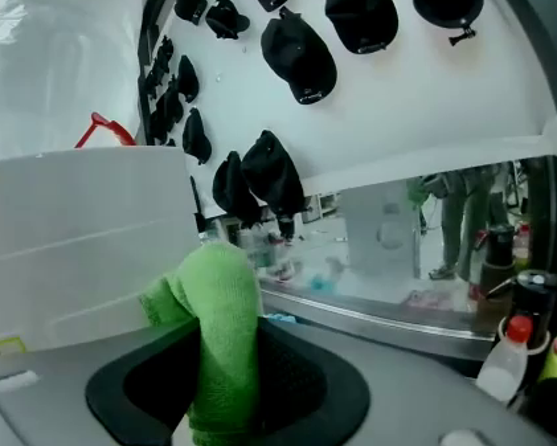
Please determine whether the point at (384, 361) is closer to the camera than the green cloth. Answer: No.
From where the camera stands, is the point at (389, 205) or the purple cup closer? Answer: I don't see any purple cup in this image.
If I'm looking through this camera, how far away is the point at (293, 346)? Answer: 7.2 centimeters.
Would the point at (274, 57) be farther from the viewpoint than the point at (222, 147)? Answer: No.
